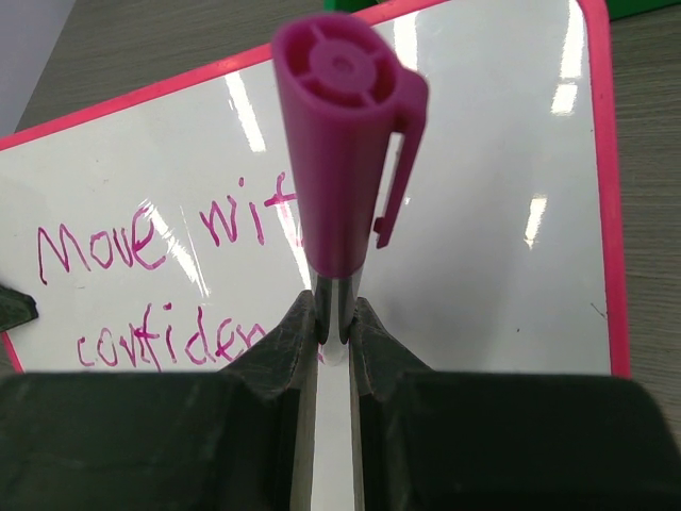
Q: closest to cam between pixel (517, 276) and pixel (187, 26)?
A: Pixel (517, 276).
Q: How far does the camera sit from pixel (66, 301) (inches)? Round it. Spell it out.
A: Nine inches.
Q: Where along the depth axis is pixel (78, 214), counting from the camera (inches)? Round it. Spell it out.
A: Nine inches.
